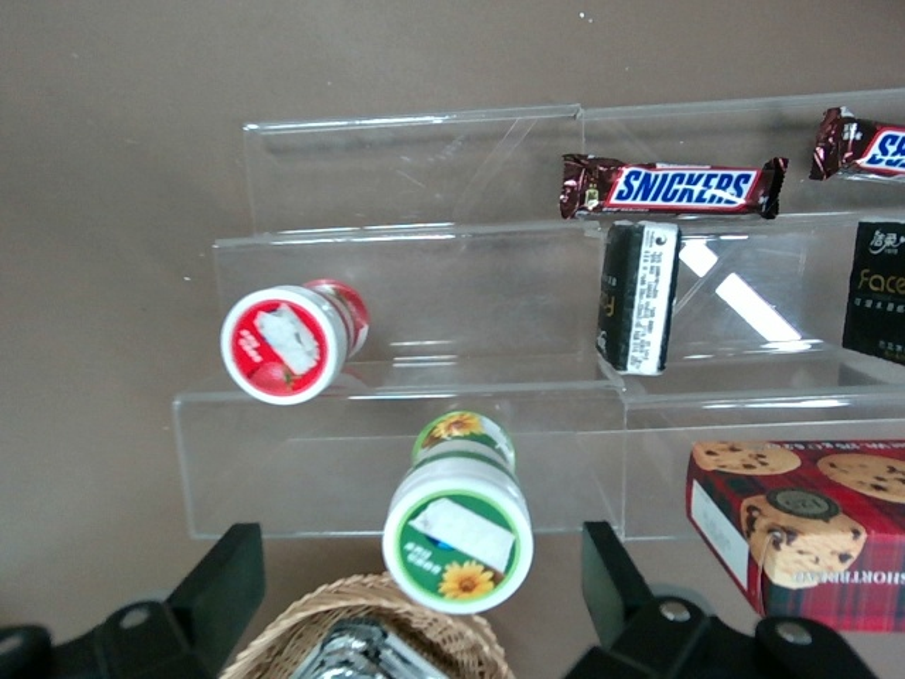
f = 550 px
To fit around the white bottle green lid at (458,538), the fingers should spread 0.05 meters.
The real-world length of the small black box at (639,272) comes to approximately 0.07 meters.
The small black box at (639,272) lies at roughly 0.27 meters from the camera.
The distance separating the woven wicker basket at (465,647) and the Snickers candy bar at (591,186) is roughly 0.37 meters.
